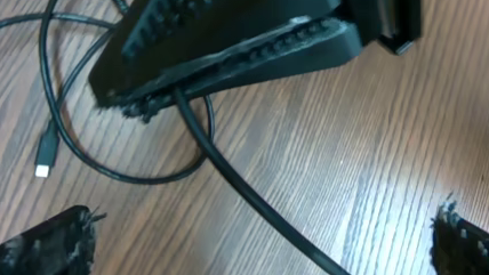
> how far is the small plug seen at 50,137 away from the gripper tips
Give it in m. Tell me briefly.
Right now, the small plug seen at 50,137 is 0.238 metres from the gripper tips.
